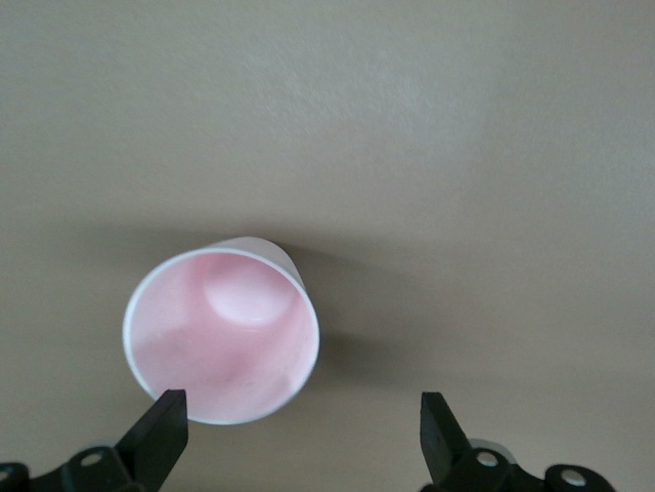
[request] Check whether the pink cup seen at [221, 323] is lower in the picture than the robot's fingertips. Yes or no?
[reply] no
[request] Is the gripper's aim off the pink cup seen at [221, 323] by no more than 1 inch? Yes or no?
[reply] no
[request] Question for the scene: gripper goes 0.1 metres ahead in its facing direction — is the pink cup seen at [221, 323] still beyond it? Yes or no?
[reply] no
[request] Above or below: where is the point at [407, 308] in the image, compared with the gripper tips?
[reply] above
